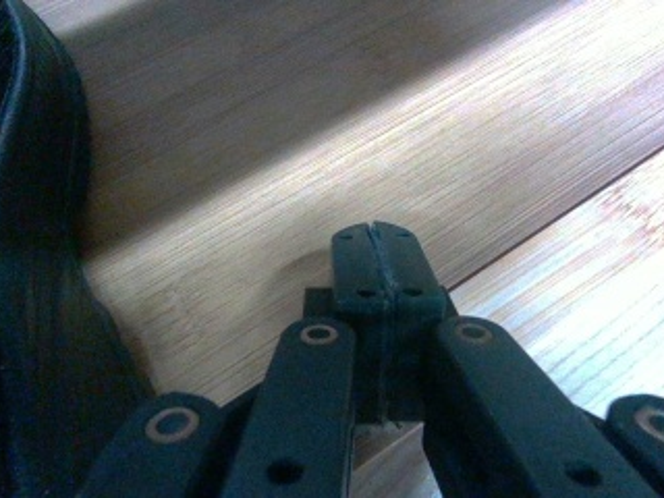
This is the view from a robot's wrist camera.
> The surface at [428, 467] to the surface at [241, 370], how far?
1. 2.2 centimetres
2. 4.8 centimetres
2. 4.8 centimetres
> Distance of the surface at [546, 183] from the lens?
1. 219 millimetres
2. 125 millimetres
2. 125 millimetres
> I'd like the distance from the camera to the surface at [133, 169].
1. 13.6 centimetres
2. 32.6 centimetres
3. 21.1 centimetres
1. 13.6 centimetres
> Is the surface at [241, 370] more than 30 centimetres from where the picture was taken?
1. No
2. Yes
1. No
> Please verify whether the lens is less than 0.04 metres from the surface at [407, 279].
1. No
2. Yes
1. No
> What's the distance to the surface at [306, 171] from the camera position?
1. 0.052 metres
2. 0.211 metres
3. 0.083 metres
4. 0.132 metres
4. 0.132 metres
